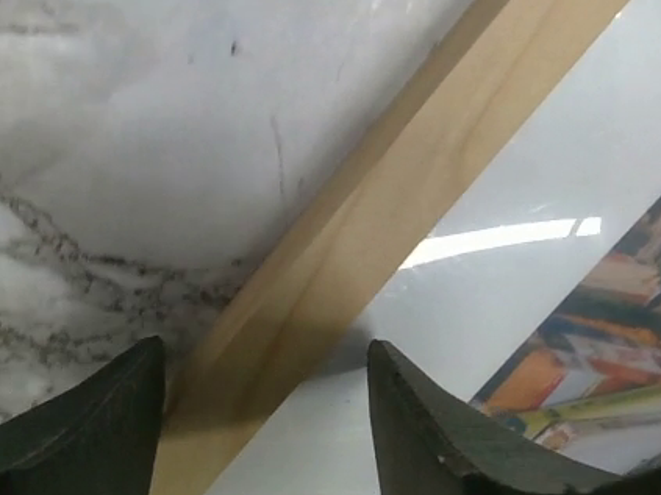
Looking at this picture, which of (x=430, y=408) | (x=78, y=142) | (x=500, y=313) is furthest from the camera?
(x=500, y=313)

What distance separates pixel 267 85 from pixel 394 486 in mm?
86

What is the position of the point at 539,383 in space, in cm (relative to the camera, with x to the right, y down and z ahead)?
(6.0, 3.9, 17.9)

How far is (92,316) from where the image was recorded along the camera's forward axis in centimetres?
14.2

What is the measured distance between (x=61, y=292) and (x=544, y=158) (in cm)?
11.8

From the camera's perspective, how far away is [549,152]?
0.150m

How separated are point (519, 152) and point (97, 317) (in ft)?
0.353

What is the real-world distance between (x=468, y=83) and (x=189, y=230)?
70 millimetres

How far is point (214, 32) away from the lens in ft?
0.417

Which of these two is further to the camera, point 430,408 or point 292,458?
point 292,458

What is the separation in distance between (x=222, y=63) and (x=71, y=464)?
8.5cm

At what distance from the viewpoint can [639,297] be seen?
172 mm

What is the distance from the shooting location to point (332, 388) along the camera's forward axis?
16.5 cm

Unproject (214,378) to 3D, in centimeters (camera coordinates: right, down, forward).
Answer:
(-2.8, 3.2, 14.8)

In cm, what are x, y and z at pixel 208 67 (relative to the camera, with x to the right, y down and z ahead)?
(-2.6, -3.8, 12.9)

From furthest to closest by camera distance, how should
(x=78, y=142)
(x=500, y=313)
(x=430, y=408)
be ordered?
(x=500, y=313) > (x=78, y=142) > (x=430, y=408)

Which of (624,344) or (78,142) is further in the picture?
(624,344)

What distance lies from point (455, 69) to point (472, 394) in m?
0.091

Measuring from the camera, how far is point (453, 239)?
15.2 centimetres

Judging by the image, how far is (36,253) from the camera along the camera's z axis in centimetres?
13.4

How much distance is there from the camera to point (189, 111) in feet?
0.431

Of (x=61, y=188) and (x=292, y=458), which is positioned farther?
(x=292, y=458)

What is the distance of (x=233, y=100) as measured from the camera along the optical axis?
0.133 m
